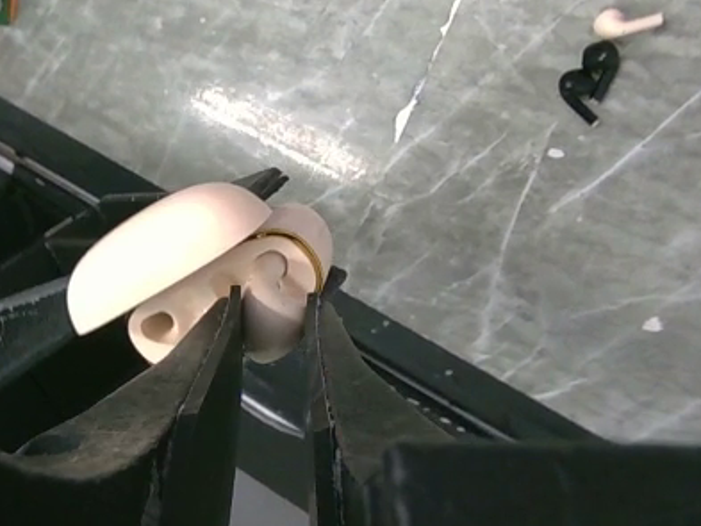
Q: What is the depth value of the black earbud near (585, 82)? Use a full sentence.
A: The camera sees the black earbud near (585, 82) at a depth of 14.5 in.
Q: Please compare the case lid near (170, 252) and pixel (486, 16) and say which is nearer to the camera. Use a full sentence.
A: Comparing how far the case lid near (170, 252) and pixel (486, 16) are from the camera, the nearer is the case lid near (170, 252).
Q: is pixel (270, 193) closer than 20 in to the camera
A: Yep.
